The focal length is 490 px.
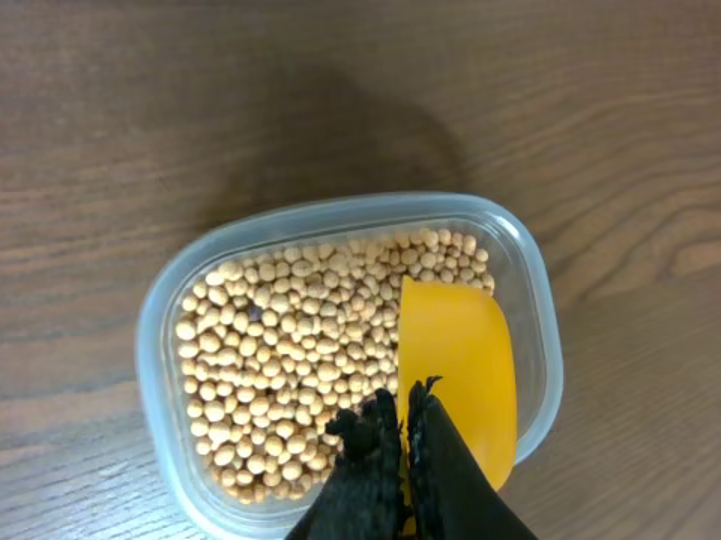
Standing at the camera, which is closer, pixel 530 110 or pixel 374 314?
pixel 374 314

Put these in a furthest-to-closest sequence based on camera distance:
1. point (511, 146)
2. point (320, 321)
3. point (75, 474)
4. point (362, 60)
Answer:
1. point (511, 146)
2. point (362, 60)
3. point (75, 474)
4. point (320, 321)

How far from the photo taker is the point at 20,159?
222 millimetres

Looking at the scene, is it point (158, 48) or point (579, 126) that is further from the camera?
point (579, 126)

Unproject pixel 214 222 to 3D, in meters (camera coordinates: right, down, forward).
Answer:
(-0.071, -0.023, 0.242)

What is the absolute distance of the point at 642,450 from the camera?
0.30 metres

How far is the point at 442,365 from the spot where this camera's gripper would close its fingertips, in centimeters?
2.9

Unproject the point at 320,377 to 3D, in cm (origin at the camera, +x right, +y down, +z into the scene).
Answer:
(-1.6, 4.3, 19.9)

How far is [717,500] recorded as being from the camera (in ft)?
1.03

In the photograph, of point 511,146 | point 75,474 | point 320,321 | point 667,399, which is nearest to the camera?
point 320,321

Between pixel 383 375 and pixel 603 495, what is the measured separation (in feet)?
0.62

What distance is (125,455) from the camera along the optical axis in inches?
8.93

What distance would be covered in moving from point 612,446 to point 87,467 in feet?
0.95

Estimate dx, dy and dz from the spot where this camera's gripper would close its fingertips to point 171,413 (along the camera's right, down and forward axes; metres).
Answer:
(-0.068, 0.013, 0.071)

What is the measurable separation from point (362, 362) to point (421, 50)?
181 mm

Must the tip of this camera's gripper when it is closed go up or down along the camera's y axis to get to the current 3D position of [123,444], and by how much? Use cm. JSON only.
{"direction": "down", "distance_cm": 4.5}

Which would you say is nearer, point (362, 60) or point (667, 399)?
point (362, 60)

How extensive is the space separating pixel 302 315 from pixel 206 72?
13.6 cm

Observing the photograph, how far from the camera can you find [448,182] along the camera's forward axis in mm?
274

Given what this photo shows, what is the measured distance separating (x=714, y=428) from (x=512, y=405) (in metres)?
0.29

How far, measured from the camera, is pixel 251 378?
0.18 metres

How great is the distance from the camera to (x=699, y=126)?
12.92 inches

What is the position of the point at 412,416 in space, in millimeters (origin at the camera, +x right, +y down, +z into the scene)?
(9, 26, 87)

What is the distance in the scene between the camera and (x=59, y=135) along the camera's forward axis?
22.6 centimetres

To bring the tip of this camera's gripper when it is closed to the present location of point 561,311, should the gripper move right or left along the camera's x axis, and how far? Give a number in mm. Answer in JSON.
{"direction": "right", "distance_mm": 117}

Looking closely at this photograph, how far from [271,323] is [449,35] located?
7.92 inches

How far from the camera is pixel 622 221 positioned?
0.31 metres
